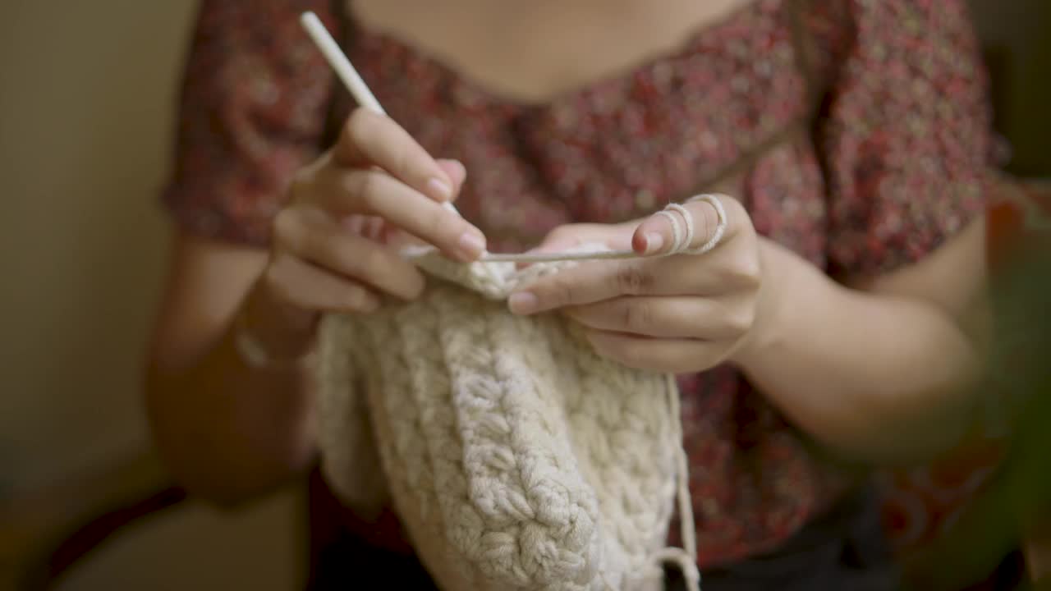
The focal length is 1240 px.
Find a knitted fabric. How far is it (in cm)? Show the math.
Location: (502, 437)
Edges: (322, 324), (694, 567)
Size in the image = √((694 - 322)² + (567 - 324)²) = 444 px
Actual size ≈ 18.5 cm
Depth = focal length · actual size / size in the image = 1240 · 18.5 / 444 = 51.7 cm
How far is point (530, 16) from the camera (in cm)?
55.3
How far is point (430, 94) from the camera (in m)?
0.60
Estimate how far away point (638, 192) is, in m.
0.57
